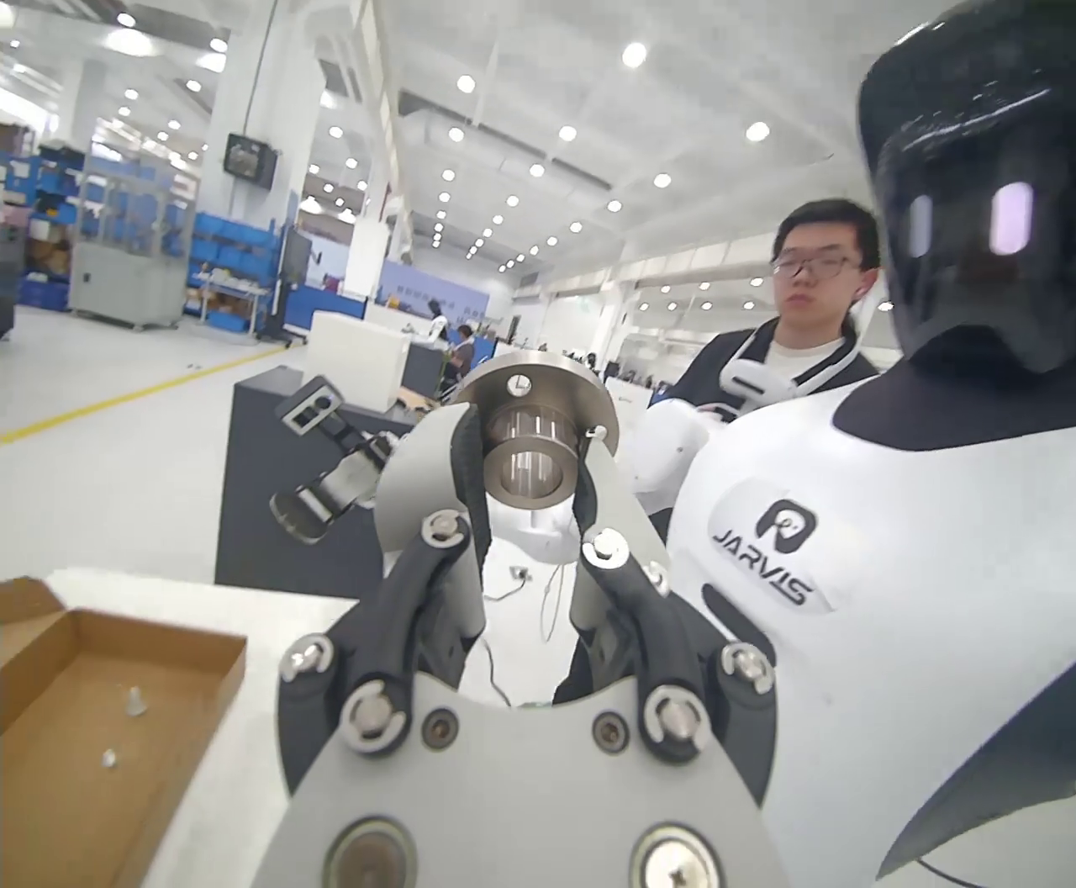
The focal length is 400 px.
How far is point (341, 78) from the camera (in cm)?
517.3
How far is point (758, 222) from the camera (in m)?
5.903
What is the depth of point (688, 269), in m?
6.796
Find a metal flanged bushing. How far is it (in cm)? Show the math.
Pixel: (540, 402)
Endpoints: (517, 353), (567, 497)
Size in the image = sqrt((567 - 517)^2 + (497 - 353)^2) = 152 px
True size: about 4.9 cm
Depth = focal length * true size / size in the image = 400 * 4.9 / 152 = 12.9 cm
